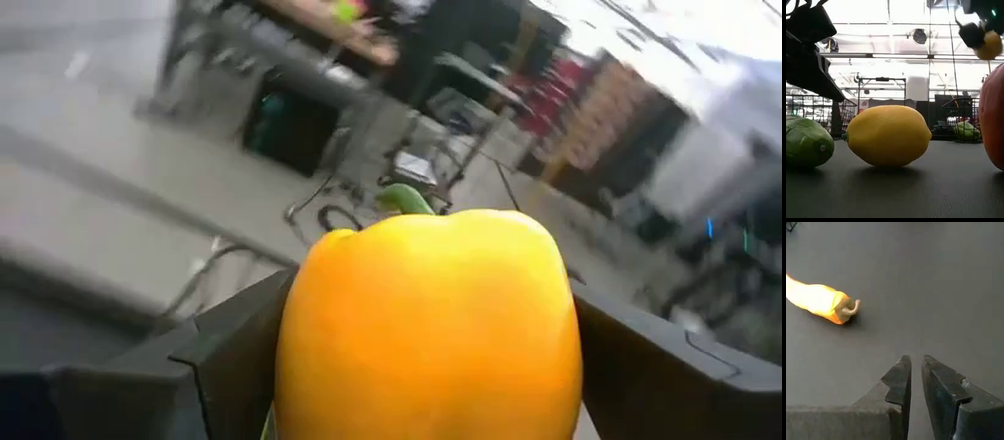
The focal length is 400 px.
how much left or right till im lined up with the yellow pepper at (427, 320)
Left 0.4 cm

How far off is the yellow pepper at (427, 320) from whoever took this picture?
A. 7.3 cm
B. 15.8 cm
A

